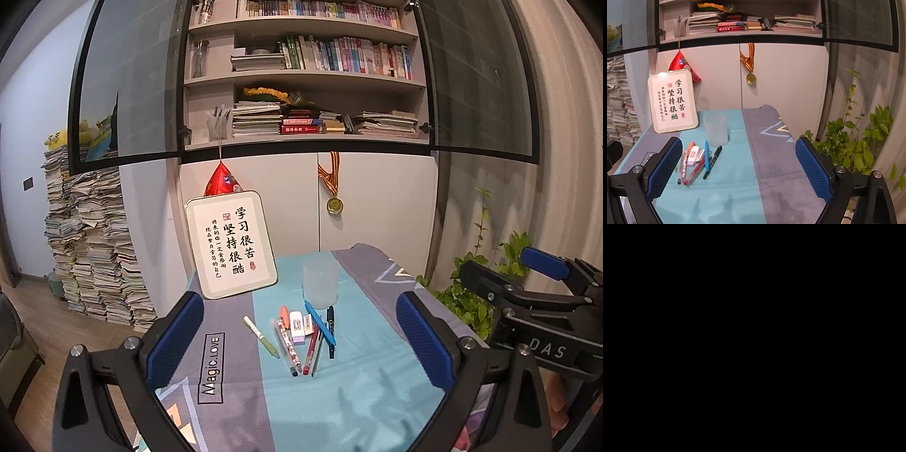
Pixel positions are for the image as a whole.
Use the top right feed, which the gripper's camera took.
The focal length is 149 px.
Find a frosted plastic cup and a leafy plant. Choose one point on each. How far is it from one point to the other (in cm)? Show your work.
Frosted plastic cup: pixel (716, 129), depth ≈ 43.9 cm
Leafy plant: pixel (859, 143), depth ≈ 45.2 cm
Difference in the image plane ≈ 58.5 cm
Depth difference = 45.2 − 43.9 = 1.3 cm
Total distance = √(difference in the image plane² + depth difference²) = √(58.5² + 1.3²) = 58.5 cm
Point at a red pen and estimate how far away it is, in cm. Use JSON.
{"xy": [693, 173], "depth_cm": 34.5}
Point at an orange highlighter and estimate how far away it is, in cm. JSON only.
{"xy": [691, 144], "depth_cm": 45.5}
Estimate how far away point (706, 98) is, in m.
0.888
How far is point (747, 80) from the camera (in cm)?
82.7
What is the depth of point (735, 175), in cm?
34.7
